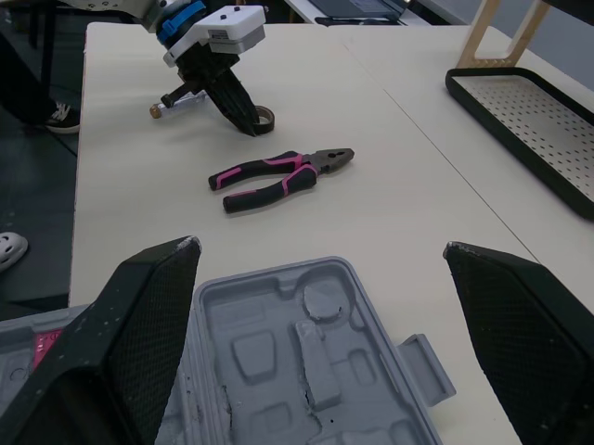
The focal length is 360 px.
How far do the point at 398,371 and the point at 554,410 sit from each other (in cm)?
18.1

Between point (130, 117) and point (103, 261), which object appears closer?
point (103, 261)

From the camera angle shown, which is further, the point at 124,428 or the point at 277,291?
the point at 277,291

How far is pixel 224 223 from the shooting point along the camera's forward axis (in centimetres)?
31.1

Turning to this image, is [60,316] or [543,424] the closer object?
[543,424]

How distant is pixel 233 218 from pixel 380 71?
0.380 m

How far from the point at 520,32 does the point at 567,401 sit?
59.5cm

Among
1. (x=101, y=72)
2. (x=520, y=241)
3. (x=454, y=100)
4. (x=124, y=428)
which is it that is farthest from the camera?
(x=454, y=100)

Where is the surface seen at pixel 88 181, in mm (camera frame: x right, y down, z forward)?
(-185, -43, 324)

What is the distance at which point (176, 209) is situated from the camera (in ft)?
1.032

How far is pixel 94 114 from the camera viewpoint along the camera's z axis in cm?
38.7

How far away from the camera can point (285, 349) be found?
24.1 cm

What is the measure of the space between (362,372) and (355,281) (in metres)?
0.065

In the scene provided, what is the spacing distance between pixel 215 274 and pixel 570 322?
24.0 centimetres

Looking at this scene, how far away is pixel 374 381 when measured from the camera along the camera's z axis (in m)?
0.234

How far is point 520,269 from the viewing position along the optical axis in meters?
0.074

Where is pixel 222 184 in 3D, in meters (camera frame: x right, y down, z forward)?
(-0.067, -0.040, 0.332)

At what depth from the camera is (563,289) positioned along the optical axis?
0.069 m

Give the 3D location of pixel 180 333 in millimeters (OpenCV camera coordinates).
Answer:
(-27, 25, 86)

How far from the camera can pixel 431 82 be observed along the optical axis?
55.5 cm

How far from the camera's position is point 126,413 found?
6.0 centimetres

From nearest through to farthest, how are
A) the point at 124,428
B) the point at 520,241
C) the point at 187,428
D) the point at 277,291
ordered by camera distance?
the point at 124,428, the point at 187,428, the point at 277,291, the point at 520,241

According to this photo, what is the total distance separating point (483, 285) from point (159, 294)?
0.072m
